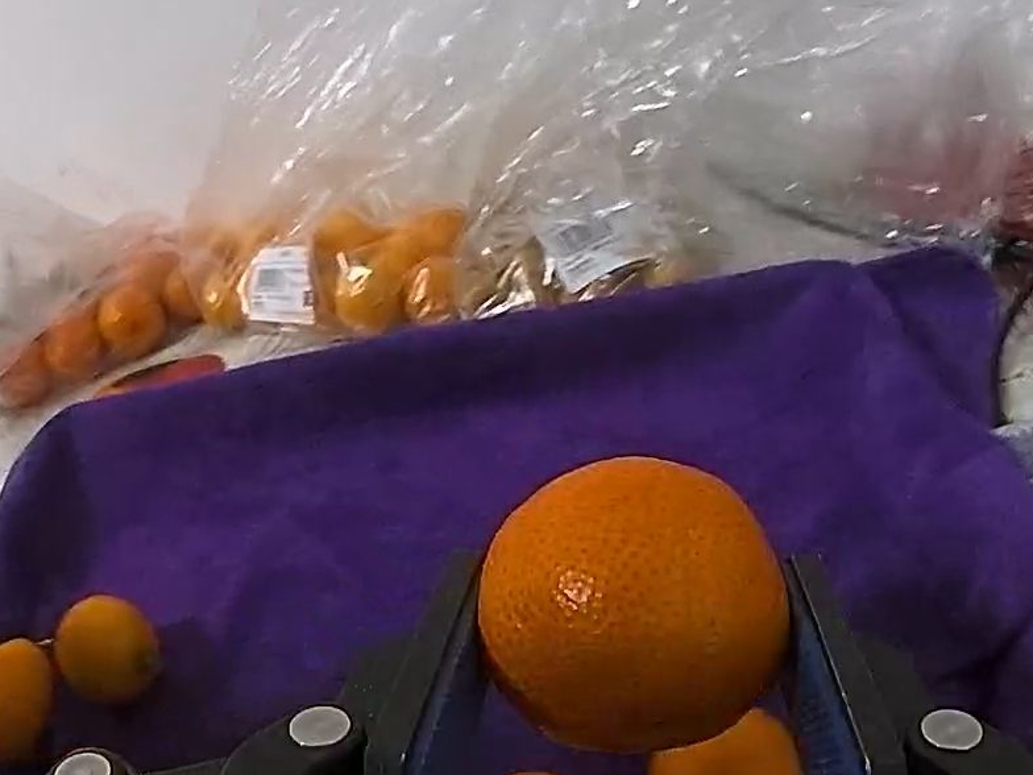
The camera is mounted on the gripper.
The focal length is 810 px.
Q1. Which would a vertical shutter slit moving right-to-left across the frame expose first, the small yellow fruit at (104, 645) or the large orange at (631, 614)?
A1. the large orange

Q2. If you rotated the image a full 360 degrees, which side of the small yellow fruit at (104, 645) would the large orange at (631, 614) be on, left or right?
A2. right

